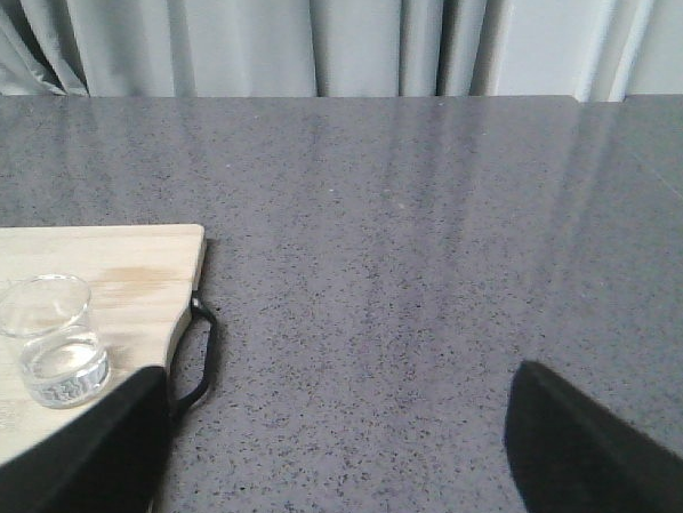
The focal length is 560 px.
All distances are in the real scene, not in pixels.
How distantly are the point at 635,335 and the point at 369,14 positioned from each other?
1.604 ft

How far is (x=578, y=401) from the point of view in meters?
0.095

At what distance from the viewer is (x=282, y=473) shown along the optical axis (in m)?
0.304

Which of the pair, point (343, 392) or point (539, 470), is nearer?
point (539, 470)

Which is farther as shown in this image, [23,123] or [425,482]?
[23,123]

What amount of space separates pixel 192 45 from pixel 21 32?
19.6 cm

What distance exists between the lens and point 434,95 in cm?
76.6

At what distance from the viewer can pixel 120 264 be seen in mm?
422

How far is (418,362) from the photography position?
1.215 feet

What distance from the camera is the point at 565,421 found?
90 mm

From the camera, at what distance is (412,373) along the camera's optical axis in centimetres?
36.3

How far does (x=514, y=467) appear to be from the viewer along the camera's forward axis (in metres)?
0.112

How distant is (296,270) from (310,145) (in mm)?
226

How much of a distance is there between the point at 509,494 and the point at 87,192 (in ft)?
1.476

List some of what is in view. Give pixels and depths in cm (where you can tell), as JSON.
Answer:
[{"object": "beaker", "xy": [53, 342]}, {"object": "black handle", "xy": [214, 347], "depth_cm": 36.5}]

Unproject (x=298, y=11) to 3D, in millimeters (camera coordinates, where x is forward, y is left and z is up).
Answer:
(682, 52, 297)

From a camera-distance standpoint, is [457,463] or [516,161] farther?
[516,161]

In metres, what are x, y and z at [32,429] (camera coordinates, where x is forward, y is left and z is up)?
(0.306, 0.166, -0.093)
